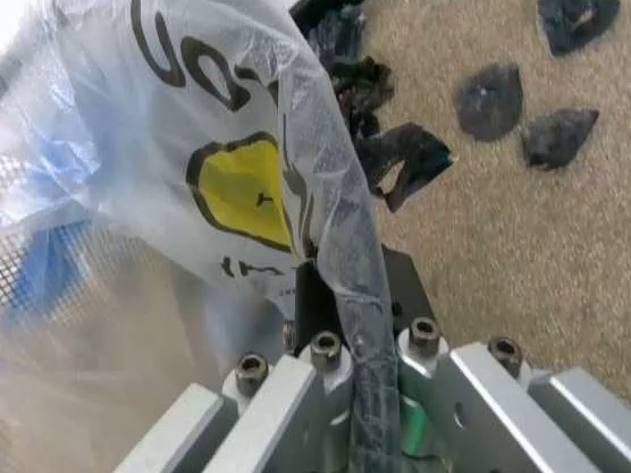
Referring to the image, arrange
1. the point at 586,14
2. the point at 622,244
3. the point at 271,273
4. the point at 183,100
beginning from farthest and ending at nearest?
the point at 586,14 > the point at 622,244 > the point at 271,273 > the point at 183,100

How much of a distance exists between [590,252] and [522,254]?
0.148 ft

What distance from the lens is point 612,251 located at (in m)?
0.275

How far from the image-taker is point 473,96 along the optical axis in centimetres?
36.0

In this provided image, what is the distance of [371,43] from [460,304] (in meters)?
0.250

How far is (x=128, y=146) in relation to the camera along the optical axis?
150 mm

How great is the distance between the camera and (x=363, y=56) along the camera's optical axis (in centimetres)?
43.5

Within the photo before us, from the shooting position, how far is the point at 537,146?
1.050 feet

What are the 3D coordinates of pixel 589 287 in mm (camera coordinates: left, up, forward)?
(-204, -29, 276)

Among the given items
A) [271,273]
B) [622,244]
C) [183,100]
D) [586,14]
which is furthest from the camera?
[586,14]

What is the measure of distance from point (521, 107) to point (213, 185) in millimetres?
302

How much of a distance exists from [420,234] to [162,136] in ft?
0.870

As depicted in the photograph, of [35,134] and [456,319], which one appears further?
[456,319]

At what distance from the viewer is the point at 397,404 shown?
9.4 centimetres

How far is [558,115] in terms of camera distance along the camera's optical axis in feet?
1.043

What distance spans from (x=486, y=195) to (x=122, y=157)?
29.4 cm

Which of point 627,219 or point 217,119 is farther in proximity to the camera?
point 627,219

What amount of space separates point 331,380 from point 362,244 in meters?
0.027

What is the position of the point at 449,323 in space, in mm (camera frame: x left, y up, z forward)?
(-116, -57, 319)

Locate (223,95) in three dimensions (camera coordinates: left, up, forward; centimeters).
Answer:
(3.0, 3.4, 11.9)

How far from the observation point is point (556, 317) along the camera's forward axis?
0.281 m

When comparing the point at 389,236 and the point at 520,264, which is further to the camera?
the point at 389,236

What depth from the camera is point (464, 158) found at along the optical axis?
0.350 meters
